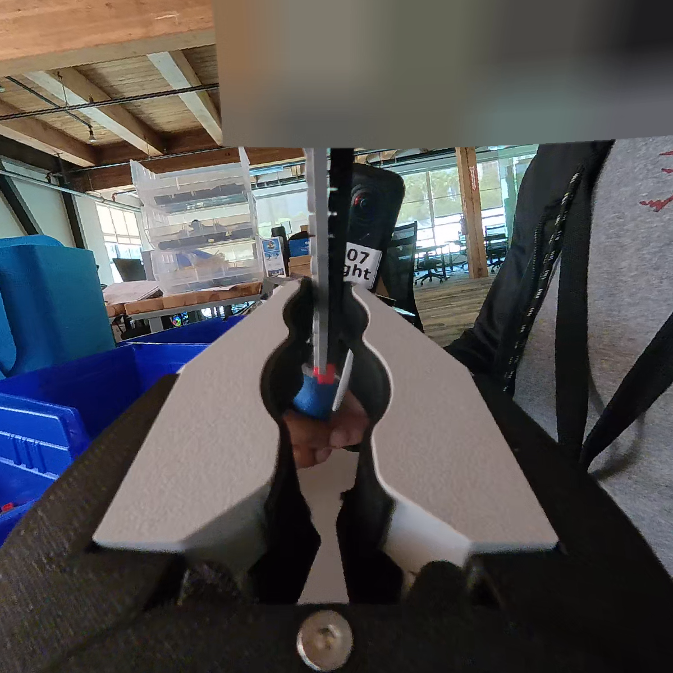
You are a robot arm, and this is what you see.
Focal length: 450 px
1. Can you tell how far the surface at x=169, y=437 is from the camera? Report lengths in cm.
8.0
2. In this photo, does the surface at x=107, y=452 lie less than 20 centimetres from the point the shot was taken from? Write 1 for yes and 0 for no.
1
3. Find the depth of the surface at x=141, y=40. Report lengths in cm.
335.3
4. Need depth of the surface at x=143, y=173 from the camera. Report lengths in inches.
67.3
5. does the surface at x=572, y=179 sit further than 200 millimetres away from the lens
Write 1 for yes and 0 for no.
1
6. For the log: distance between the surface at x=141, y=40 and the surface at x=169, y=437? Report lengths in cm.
422.3
